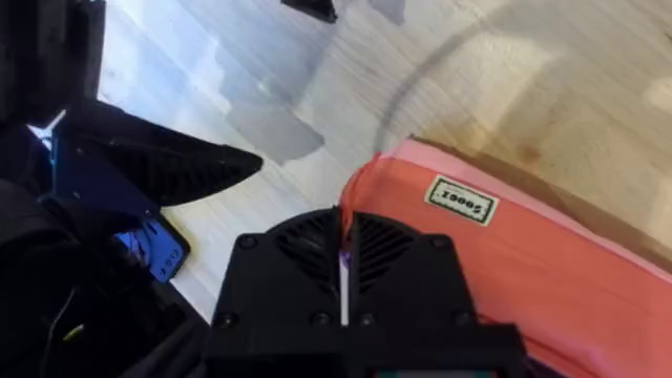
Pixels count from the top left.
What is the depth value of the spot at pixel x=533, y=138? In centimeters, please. 22.9 centimeters
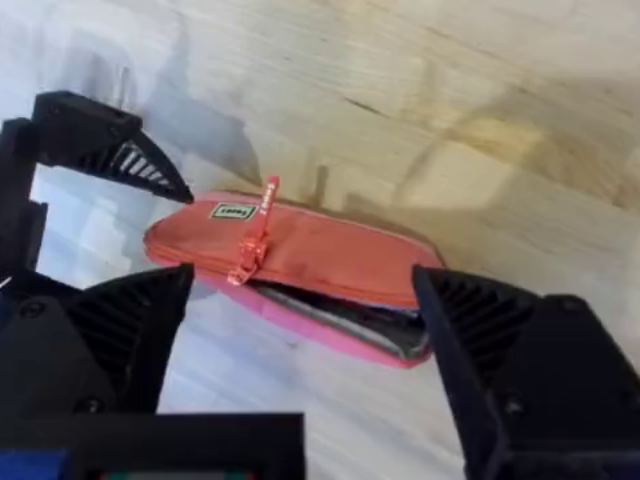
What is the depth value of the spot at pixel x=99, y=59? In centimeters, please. 43.4 centimeters
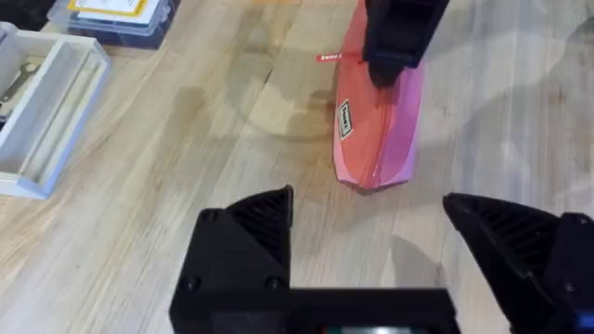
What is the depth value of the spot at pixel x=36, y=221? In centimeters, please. 33.6 centimeters
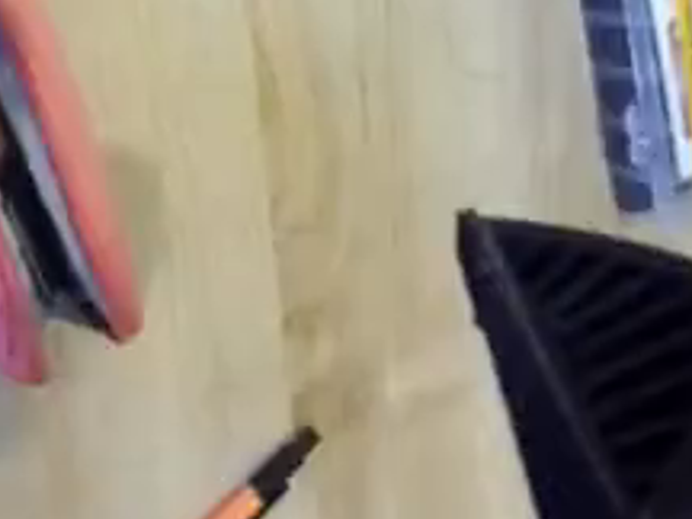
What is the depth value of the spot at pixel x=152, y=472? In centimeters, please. 45.1 centimeters
